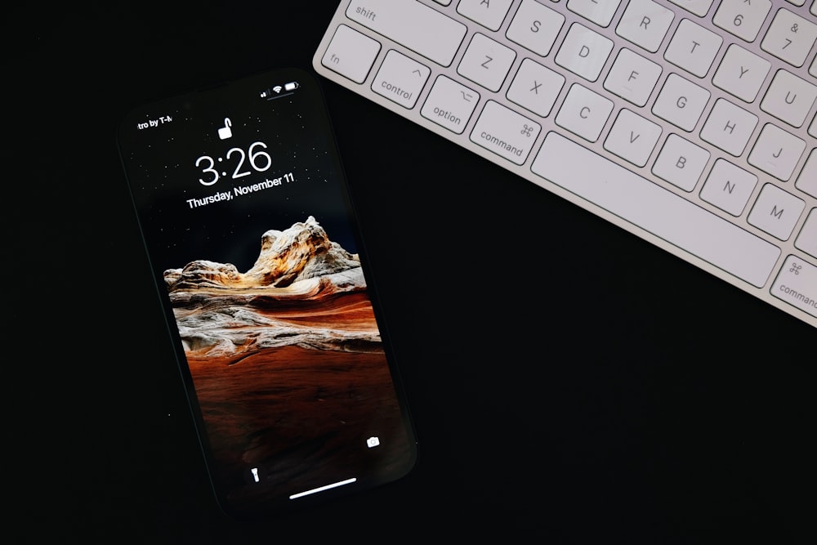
Input: I'd like to know the width of the smartphone.
Output: It's about 2.9 in across.
Input: I'd like to know the width of the letter v key at (x=632, y=137).
Output: It's about 0.6 in across.
Input: Can you tell how far the letter v key at (x=632, y=137) is from the camera?
Output: It's about 10.6 in away.
